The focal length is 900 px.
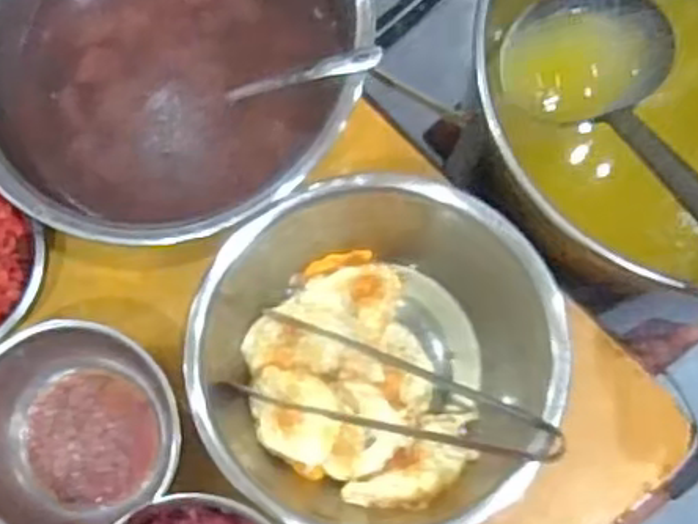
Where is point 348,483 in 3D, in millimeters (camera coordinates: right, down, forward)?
(-2, 168, 676)

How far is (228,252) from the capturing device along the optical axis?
0.634m

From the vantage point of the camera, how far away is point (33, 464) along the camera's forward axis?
2.268 ft

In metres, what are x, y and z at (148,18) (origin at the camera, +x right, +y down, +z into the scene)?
(-0.165, -0.196, 0.739)

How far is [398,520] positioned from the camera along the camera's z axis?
2.143 ft

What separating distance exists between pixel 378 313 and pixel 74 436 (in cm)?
26.4

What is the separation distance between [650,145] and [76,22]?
17.25 inches

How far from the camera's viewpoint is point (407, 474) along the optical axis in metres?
0.665

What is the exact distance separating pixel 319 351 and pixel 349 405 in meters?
0.048

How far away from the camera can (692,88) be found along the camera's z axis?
38.62 inches

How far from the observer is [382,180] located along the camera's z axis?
0.639m

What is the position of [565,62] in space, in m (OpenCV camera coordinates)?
(0.172, -0.161, 0.814)

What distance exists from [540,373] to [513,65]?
0.978 ft

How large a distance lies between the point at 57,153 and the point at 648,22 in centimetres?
49.2

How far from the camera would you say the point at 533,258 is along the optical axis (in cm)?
63.5

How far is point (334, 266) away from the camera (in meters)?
0.726

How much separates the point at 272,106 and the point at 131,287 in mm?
184

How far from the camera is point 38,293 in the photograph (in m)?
0.708
